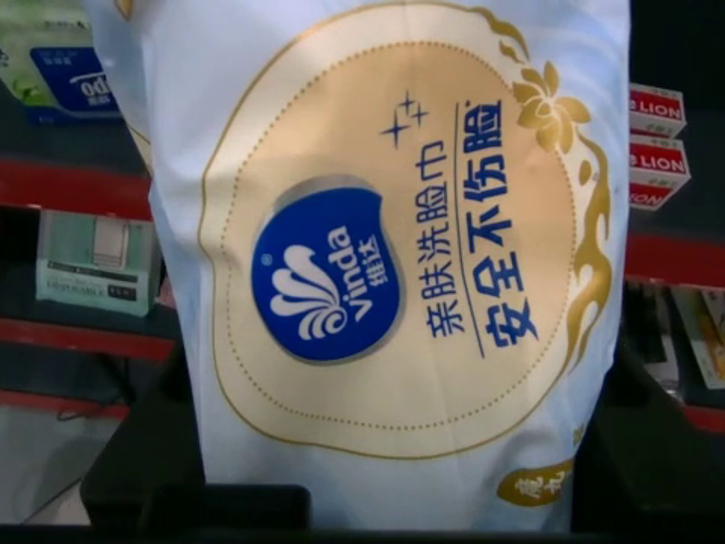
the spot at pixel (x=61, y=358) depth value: 107.0 cm.
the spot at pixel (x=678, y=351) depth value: 76.9 cm.
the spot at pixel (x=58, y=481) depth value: 104.5 cm.
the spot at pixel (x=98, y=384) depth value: 106.0 cm.
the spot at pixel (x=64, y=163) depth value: 36.8 cm.
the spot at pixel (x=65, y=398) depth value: 104.5 cm.
